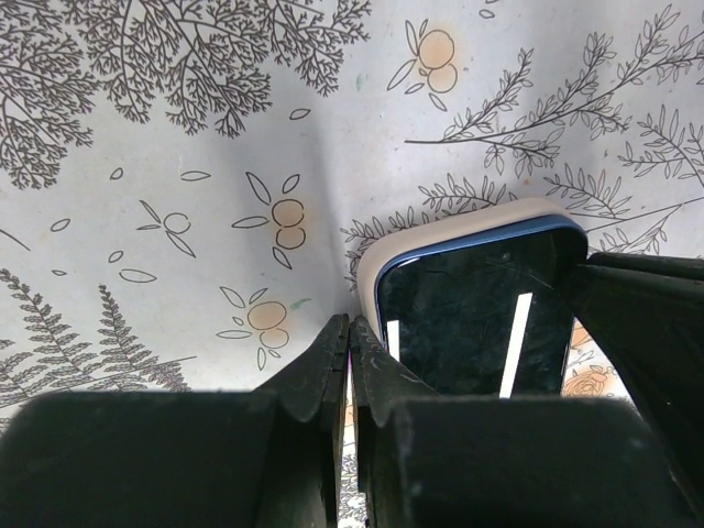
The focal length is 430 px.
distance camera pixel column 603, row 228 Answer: 6.3in.
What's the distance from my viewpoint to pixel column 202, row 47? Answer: 4.1in.
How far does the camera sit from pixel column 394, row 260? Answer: 5.1in.
